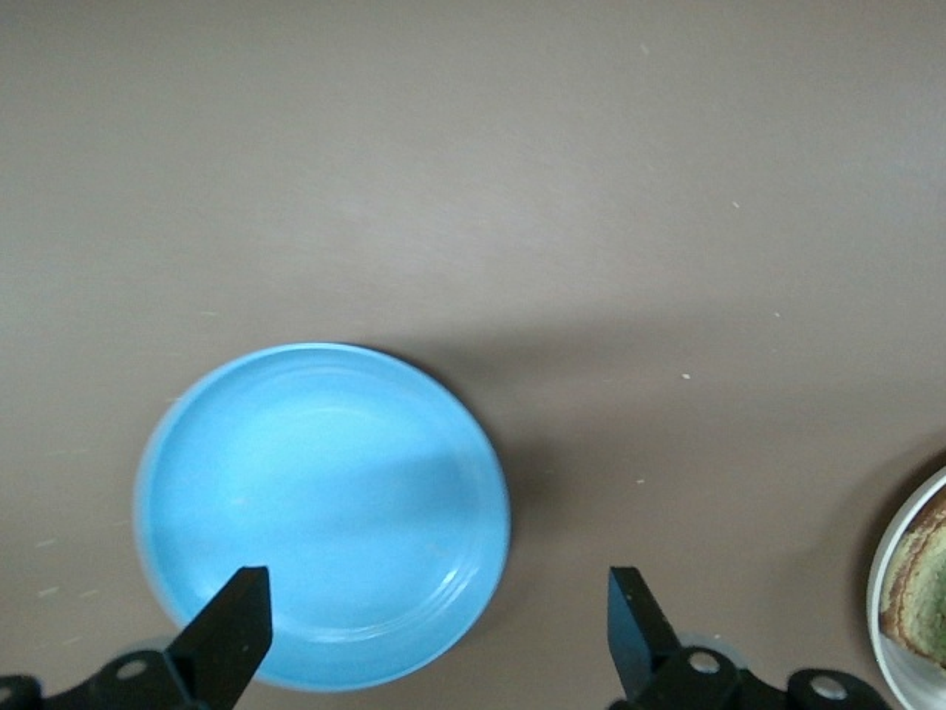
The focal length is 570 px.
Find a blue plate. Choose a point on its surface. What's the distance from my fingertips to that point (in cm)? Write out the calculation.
Where the fingertips would meet: at (441, 578), depth ~ 16.4 cm
Blue plate: at (317, 462), depth ~ 32.0 cm
Ahead = object depth - fingertip depth = 32.0 - 16.4 = 15.6 cm
Right of the fingertips ~ -8.0 cm
Down from the fingertips ~ -0.6 cm
Total distance = sqrt(ahead**2 + right**2 + down**2) = sqrt(15.6**2 + (-8.0)**2 + (-0.6)**2) = 17.5 cm
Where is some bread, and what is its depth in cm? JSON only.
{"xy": [914, 580], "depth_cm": 31.0}
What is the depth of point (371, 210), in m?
0.310
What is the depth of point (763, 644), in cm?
35.1
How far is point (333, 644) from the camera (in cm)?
33.3
